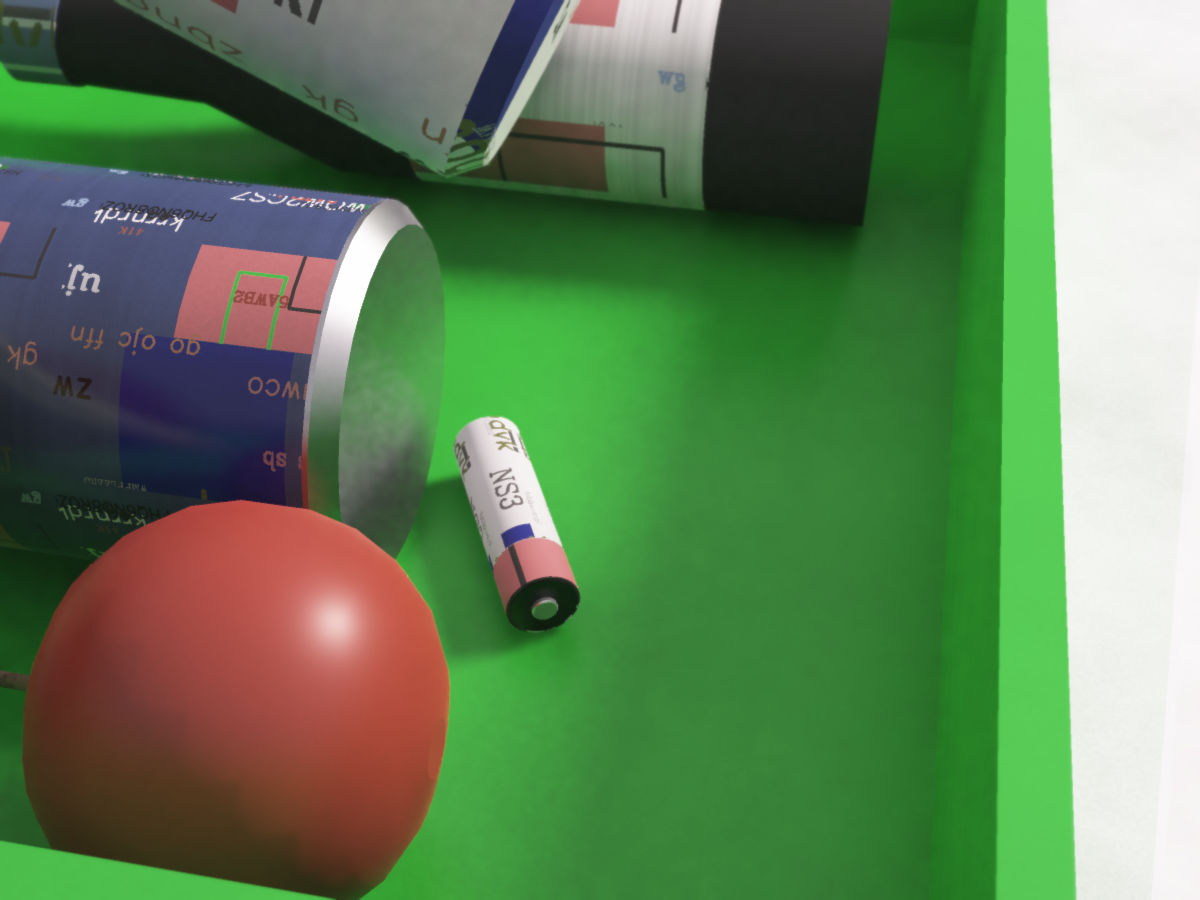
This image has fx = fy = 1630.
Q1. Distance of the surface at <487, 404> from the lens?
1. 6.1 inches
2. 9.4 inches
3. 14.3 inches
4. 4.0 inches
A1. 3

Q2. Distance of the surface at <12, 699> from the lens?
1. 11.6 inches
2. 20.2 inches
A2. 1

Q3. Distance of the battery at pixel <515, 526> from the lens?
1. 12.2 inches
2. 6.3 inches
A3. 1

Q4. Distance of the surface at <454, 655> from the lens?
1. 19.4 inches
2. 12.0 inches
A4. 2

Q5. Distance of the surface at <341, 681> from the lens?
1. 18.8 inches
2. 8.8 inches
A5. 2

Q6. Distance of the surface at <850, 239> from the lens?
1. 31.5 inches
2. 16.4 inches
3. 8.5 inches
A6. 2

